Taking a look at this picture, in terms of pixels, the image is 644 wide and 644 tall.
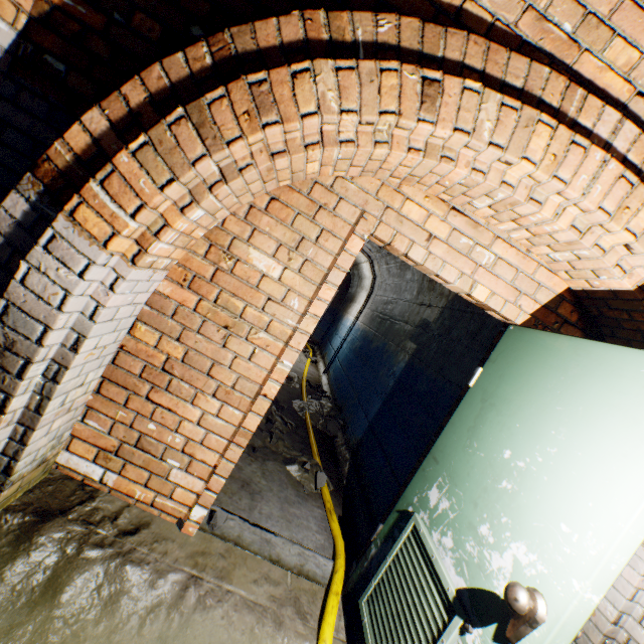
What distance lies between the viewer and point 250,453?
3137 mm

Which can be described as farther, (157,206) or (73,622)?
(73,622)

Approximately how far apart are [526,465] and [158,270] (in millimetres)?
1940

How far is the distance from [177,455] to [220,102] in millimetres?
1843

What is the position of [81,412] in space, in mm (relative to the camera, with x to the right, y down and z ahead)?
(-1338, 500, 1788)

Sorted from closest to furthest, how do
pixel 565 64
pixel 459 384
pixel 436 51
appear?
pixel 436 51, pixel 565 64, pixel 459 384

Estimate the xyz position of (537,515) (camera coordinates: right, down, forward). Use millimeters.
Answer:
(844, 757, 1259)

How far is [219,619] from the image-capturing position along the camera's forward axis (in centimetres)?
164

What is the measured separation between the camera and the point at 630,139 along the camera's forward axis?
1432 mm

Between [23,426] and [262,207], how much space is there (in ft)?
5.01

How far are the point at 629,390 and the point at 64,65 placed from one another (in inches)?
108

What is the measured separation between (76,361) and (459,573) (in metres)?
1.96

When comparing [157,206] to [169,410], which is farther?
[169,410]

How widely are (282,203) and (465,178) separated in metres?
0.93

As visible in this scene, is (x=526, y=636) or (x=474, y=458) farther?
(x=474, y=458)

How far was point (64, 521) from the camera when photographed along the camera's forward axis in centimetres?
164

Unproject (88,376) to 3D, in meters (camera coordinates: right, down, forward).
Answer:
(-1.19, 0.28, 1.64)

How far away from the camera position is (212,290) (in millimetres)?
1821

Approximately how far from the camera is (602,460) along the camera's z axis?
1156 mm

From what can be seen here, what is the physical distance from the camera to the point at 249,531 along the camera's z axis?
2.21 meters

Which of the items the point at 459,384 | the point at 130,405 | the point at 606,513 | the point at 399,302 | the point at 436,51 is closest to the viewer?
the point at 606,513

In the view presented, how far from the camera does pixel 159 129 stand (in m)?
1.24

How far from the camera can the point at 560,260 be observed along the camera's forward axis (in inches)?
69.2
